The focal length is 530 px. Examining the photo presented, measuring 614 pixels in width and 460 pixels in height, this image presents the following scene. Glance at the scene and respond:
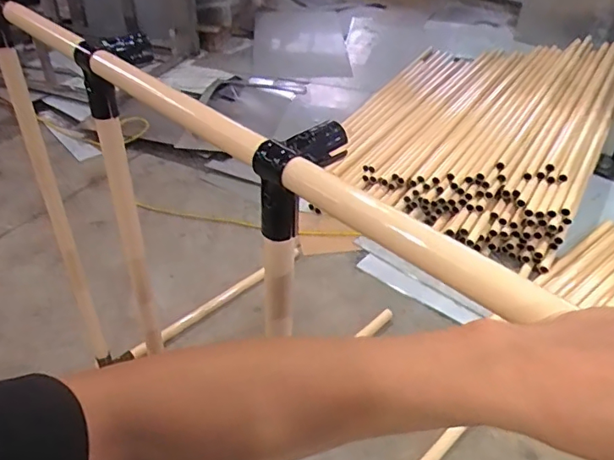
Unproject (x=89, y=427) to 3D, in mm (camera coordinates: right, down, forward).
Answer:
(-123, 111, 298)

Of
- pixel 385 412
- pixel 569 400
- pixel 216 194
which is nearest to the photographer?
pixel 569 400

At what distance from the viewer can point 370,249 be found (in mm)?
1594

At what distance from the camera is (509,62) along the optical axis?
2.40 m

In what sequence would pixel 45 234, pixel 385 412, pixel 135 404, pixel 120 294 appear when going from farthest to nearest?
pixel 45 234 > pixel 120 294 > pixel 135 404 > pixel 385 412

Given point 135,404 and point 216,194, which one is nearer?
point 135,404

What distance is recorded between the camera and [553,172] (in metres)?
1.58

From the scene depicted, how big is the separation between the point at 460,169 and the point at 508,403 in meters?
1.47

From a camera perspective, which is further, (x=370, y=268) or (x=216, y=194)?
(x=216, y=194)

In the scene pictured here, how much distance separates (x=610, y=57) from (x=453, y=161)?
3.240ft

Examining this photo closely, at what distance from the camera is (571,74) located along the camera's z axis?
2.09m

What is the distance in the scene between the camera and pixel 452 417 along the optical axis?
262mm

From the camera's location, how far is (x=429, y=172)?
171.8 centimetres

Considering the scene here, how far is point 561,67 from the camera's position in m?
2.15

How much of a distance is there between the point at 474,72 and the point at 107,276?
1831 mm

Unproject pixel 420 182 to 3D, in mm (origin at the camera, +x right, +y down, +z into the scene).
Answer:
(354, -149, 1648)

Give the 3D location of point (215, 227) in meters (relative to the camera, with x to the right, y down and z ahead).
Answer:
(-0.277, -0.006, 1.602)

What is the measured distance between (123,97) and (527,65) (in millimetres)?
1668

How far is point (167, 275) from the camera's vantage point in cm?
152.9

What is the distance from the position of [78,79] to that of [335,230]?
4.127 ft

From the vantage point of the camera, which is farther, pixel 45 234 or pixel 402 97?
pixel 402 97

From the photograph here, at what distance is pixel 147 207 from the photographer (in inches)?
66.95

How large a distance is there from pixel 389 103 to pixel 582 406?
2.06 m
